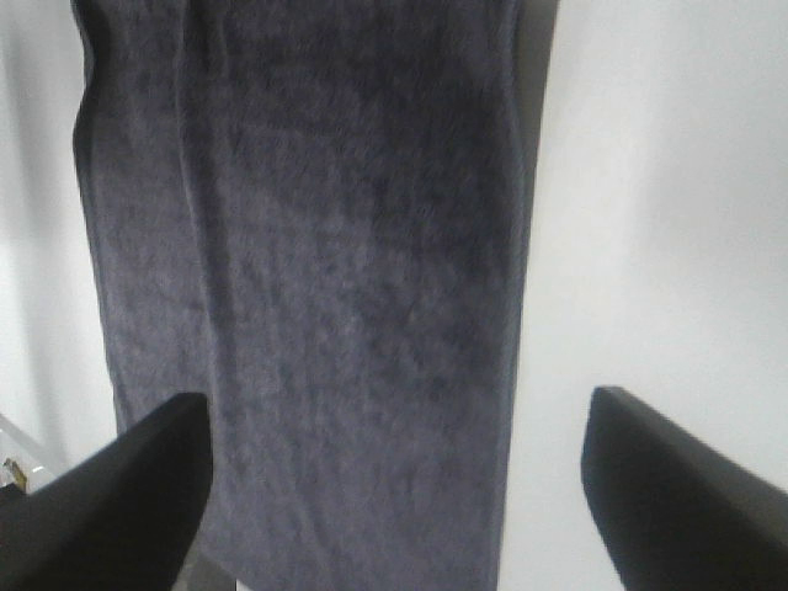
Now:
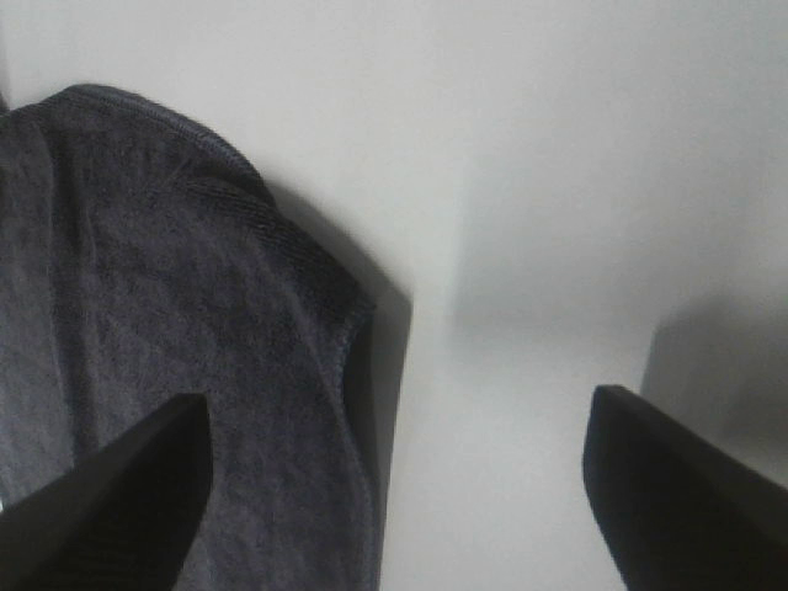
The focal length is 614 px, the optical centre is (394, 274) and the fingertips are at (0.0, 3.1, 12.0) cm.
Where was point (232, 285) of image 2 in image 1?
[377, 32]
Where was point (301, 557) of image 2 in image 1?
[451, 267]
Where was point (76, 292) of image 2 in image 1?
[206, 113]
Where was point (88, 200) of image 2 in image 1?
[222, 8]
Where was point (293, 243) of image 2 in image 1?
out of view
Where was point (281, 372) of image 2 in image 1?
[429, 99]
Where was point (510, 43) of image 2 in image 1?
out of view
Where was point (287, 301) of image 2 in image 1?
[440, 16]
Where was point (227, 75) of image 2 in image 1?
out of view
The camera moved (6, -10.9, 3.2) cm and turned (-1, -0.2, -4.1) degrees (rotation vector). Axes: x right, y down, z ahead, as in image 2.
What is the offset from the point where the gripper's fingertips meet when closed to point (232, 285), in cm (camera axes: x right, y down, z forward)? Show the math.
Match in image 1: (377, 32)
Lens distortion: small
With the camera's turn undone = (377, 32) rotated by (1, 0.2, 4.1) degrees = (397, 19)
Disparity in y = 19 − 285 = -266 px
Pixels from centre = 19 − 274 = -255 px
Depth = (focal length × move down − pixels from centre × move ahead) ÷ disparity = (614 × (-10.9) − (-255) × 3.2) ÷ (-266) = (-6692.6 − (-816)) ÷ (-266) = -5876.6 ÷ (-266) = 22.1 cm
Right of the camera = (x − centre x) × depth ÷ focal length = (232 − 394) × 22.1 ÷ 614 = -5.8 cm
Down from the camera = (y − centre y) × depth ÷ focal length = (285 − 274) × 22.1 ÷ 614 = 0.4 cm
From the fingertips = (right, down, depth) − fingertips = (-5.8, 0.4, 22.1) − (0.0, 3.1, 12.0) = (-5.8, -2.7, 10.1) cm
Between the fingers? no
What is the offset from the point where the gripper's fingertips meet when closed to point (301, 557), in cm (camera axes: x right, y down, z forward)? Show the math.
Match in image 1: (451, 267)
Lens distortion: small
With the camera's turn undone = (451, 267) rotated by (1, 0.2, 4.1) degrees = (454, 260)
Disparity in y = 260 − 557 = -297 px
Pixels from centre = 260 − 274 = -14 px
Depth = (focal length × move down − pixels from centre × move ahead) ÷ disparity = (614 × (-10.9) − (-14) × 3.2) ÷ (-297) = (-6692.6 − (-44.8)) ÷ (-297) = -6647.8 ÷ (-297) = 22.4 cm
Right of the camera = (x − centre x) × depth ÷ focal length = (301 − 394) × 22.4 ÷ 614 = -3.4 cm
Down from the camera = (y − centre y) × depth ÷ focal length = (557 − 274) × 22.4 ÷ 614 = 10.3 cm
From the fingertips = (right, down, depth) − fingertips = (-3.4, 10.3, 22.4) − (0.0, 3.1, 12.0) = (-3.4, 7.2, 10.4) cm
Between the fingers? no
